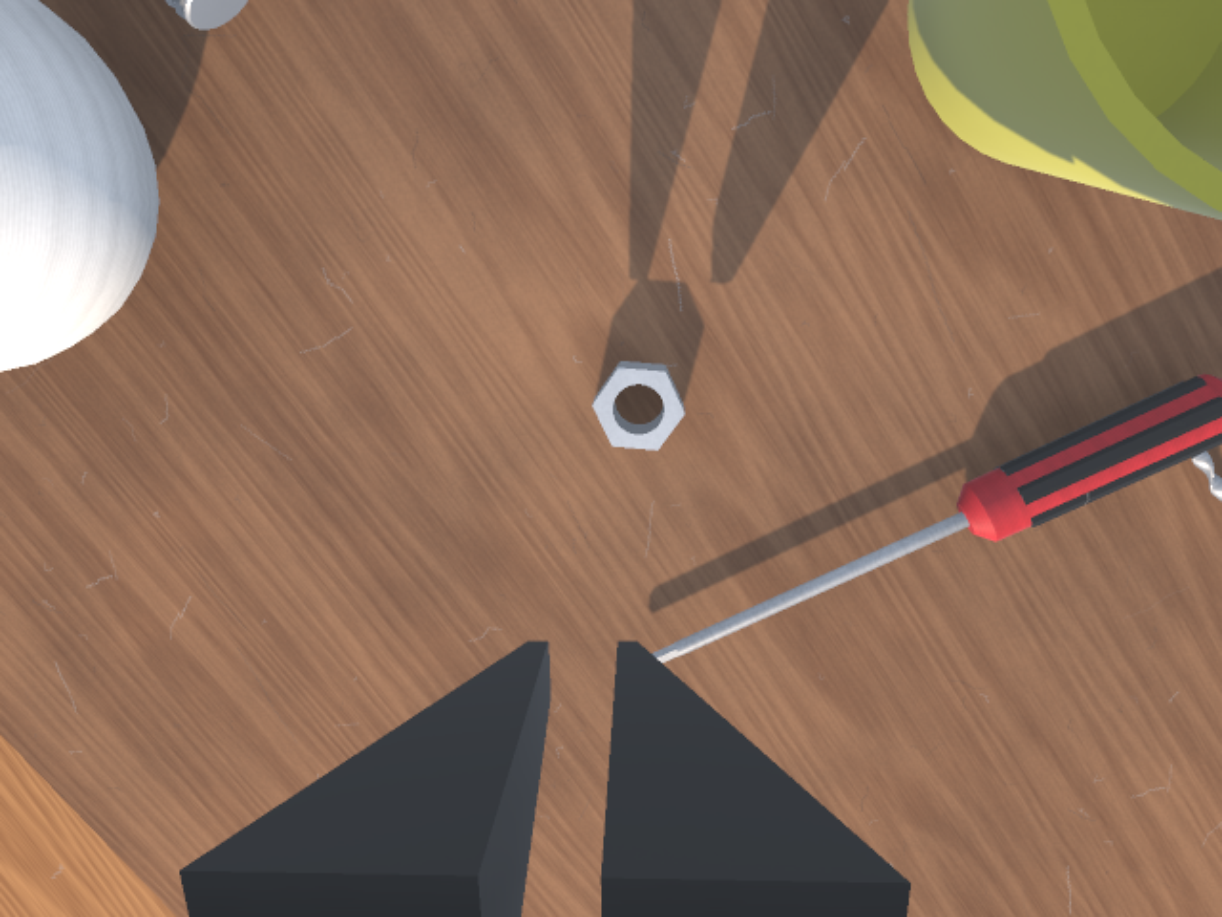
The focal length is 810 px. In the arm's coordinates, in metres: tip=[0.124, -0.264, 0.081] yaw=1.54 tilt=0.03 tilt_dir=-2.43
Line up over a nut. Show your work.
Nut: at (627, 428)
Where the gripper would land: (598, 581)
Offset right in the picture ≈ 0.006 m
Offset up in the picture ≈ 0.036 m
Picture right, in the arm's axes = (cos(yaw), sin(yaw)) = (cos(1.54), sin(1.54)) = (0.031, 1.000)
Picture up, in the arm's axes = (-sin(yaw), cos(yaw)) = (-1.000, 0.031)
Move = offset right · picture right + offset up · picture up = 0.006 · (0.031, 1.000) + 0.036 · (-1.000, 0.031) = (-0.036, 0.007) m
New position = tip + move = (0.124, -0.264) + (-0.036, 0.007) = (0.088, -0.257) m
Length of the move = √((-0.036)² + 0.007²) = 0.037 m
Lined up before moving (within 0.02 m)? 0.037 ≥ 0.02, so no
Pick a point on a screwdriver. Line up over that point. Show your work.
Screwdriver: at (1035, 486)
Where the gripper would land: (598, 581)
Offset right in the picture ≈ 0.085 m
Offset up in the picture ≈ 0.028 m
Picture right, in the arm's axes = (cos(yaw), sin(yaw)) = (cos(1.54), sin(1.54)) = (0.031, 1.000)
Picture up, in the arm's axes = (-sin(yaw), cos(yaw)) = (-1.000, 0.031)
Move = offset right · picture right + offset up · picture up = 0.085 · (0.031, 1.000) + 0.028 · (-1.000, 0.031) = (-0.025, 0.086) m
New position = tip + move = (0.124, -0.264) + (-0.025, 0.086) = (0.099, -0.178) m
Length of the move = √((-0.025)² + 0.086²) = 0.090 m
Lined up before moving (within 0.02 m)? 0.090 ≥ 0.02, so no
